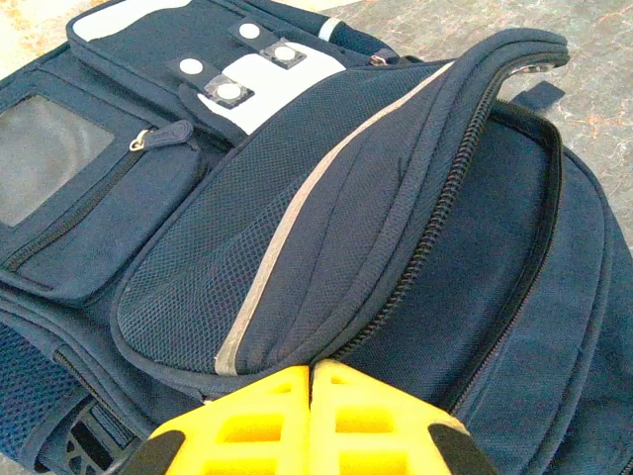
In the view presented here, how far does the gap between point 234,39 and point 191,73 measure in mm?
47

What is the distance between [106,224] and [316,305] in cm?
15.4

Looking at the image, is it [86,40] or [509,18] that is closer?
[86,40]

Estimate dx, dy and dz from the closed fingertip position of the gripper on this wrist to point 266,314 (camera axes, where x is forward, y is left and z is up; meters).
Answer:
(0.017, 0.014, 0.013)

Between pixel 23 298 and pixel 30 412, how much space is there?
5.4 cm

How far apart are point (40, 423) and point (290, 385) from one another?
17.1 cm

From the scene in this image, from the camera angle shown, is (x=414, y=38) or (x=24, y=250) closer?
(x=24, y=250)

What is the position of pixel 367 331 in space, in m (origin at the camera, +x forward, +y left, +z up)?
(0.098, -0.014, -0.023)

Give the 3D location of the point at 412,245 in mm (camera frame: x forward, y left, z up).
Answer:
(99, -26, -2)

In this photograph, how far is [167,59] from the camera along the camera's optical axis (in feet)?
0.860

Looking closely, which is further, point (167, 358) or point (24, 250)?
point (24, 250)

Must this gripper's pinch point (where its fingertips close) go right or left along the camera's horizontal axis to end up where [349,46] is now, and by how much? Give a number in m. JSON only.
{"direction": "right", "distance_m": 0.032}

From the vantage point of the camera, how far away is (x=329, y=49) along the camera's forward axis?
0.921 feet

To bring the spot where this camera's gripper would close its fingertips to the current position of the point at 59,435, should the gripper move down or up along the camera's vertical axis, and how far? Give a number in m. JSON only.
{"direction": "down", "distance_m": 0.059}

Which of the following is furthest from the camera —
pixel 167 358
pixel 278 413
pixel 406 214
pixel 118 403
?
pixel 118 403

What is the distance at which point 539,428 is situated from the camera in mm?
138

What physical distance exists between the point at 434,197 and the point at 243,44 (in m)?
0.228

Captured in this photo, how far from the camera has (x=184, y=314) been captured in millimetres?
128

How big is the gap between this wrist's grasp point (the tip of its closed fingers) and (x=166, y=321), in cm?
6.3

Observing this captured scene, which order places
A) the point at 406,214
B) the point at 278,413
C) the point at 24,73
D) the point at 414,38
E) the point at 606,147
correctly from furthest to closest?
the point at 414,38 > the point at 606,147 > the point at 24,73 > the point at 406,214 > the point at 278,413

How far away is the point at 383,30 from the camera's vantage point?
0.428m

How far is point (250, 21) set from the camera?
0.286 metres

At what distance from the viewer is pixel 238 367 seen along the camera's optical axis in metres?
0.108

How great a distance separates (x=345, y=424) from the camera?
70 millimetres

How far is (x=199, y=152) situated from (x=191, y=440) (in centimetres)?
18.2

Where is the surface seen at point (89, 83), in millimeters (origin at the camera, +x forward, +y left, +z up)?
(258, 149, 103)

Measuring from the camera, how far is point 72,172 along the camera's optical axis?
8.73 inches
